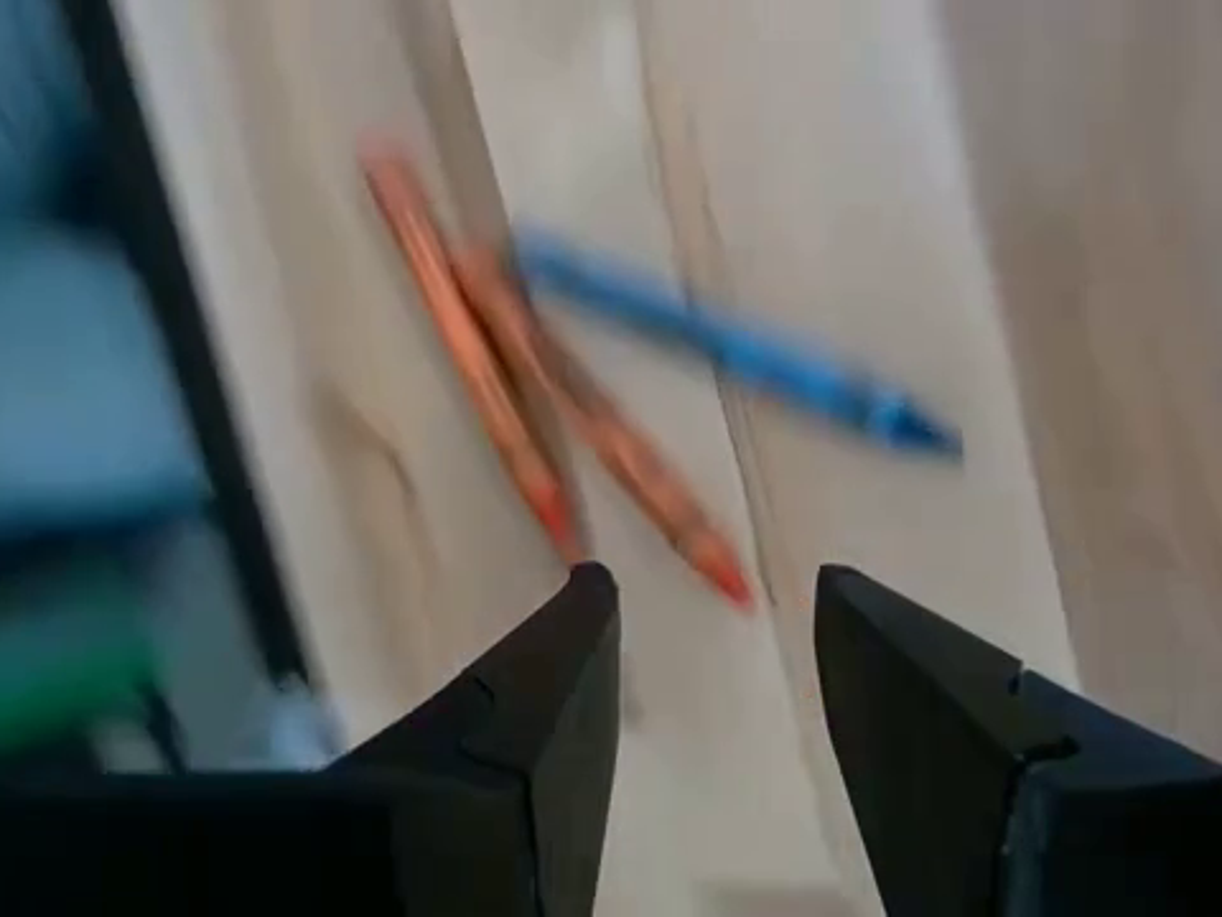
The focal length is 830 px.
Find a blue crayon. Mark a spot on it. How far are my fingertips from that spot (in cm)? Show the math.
Where the fingertips would meet: at (732, 598), depth ≈ 10.9 cm
Blue crayon: at (604, 289), depth ≈ 16.6 cm
Forward = object depth - fingertip depth = 16.6 - 10.9 = 5.7 cm
Right of the fingertips ≈ -2.0 cm
Down from the fingertips ≈ -5.2 cm
Total distance = √(forward² + right² + down²) = √(5.7² + (-2.0)² + (-5.2)²) = 8.0 cm
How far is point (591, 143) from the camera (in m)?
0.163
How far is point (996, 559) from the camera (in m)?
0.146
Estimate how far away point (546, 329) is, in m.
0.175
